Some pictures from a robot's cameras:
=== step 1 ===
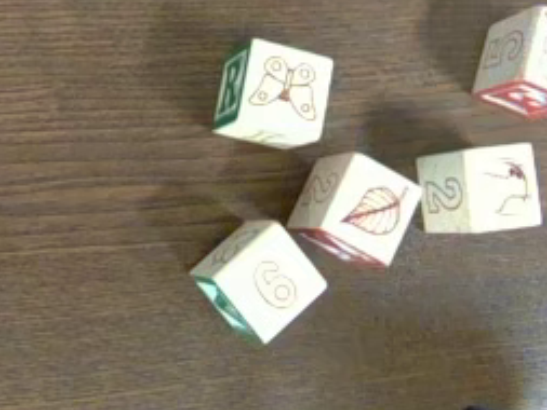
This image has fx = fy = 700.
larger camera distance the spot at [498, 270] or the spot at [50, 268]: spot at [498, 270]
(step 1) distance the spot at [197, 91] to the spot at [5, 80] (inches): 2.9
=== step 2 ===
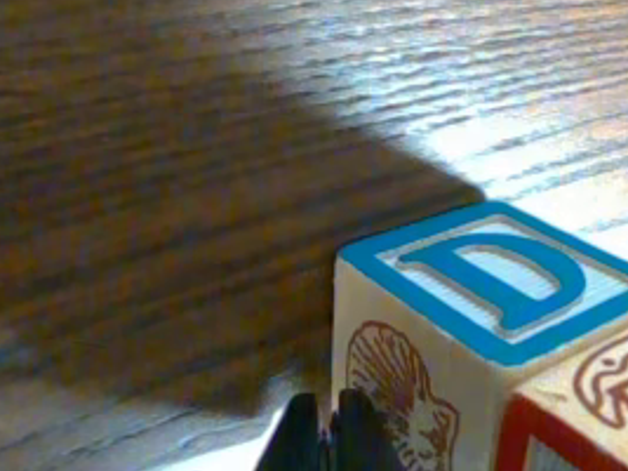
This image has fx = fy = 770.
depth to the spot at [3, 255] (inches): 3.0
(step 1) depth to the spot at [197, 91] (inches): 10.6
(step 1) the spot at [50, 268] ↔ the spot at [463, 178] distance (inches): 6.0
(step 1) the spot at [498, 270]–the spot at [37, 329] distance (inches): 7.4
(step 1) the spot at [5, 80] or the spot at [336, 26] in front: spot at [5, 80]
